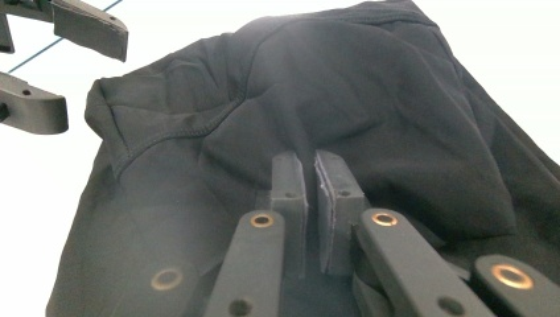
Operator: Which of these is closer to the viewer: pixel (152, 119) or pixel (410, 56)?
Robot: Pixel (410, 56) sits closer.
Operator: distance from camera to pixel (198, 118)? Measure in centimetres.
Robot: Depth: 14.5 cm.
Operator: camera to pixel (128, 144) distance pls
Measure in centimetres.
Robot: Pixel (128, 144) sits about 14.0 cm away.
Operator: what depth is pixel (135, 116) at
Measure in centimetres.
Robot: Its depth is about 14.8 cm.
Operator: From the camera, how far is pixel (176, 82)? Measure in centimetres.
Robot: Depth: 16.0 cm.
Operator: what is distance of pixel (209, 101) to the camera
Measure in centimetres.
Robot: Pixel (209, 101) sits about 15.0 cm away.
